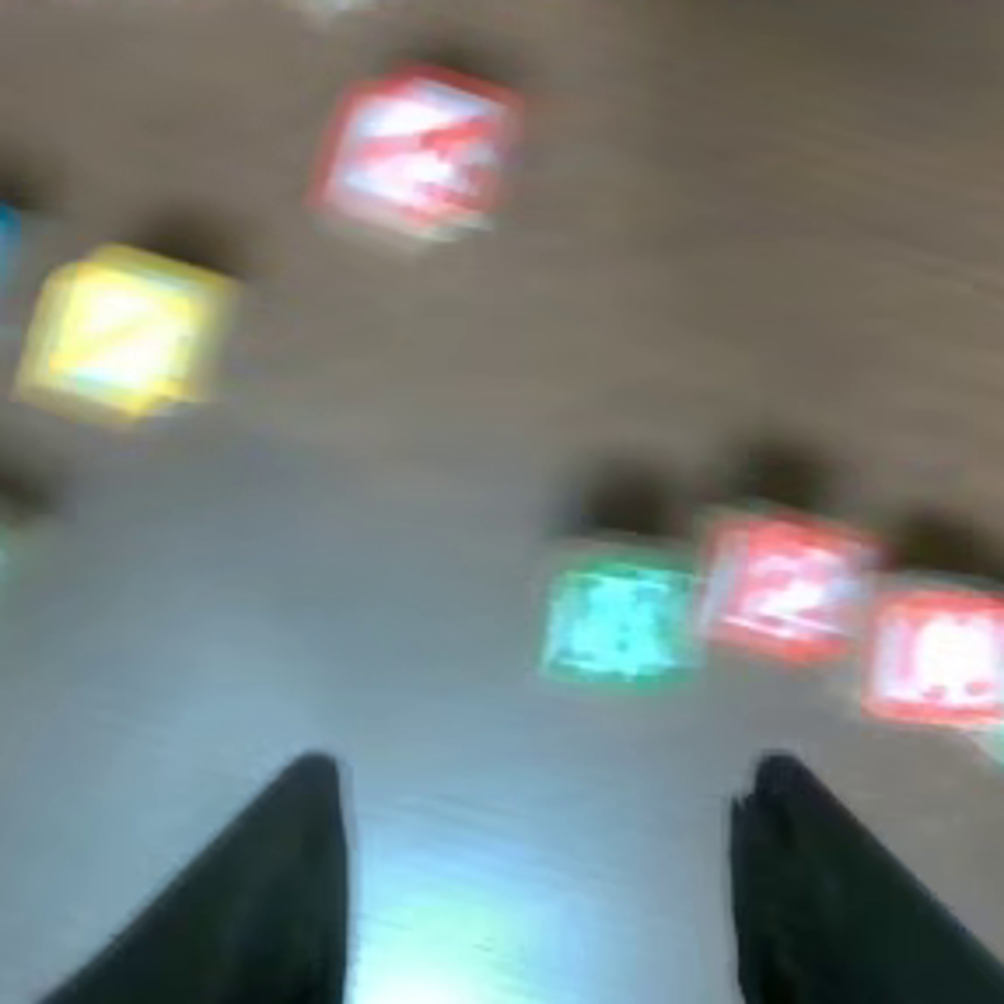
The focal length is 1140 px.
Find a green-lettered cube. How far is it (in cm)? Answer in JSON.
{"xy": [620, 641], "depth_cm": 26.7}
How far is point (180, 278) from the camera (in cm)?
29.1
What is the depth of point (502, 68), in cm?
29.2
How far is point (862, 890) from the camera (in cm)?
7.0
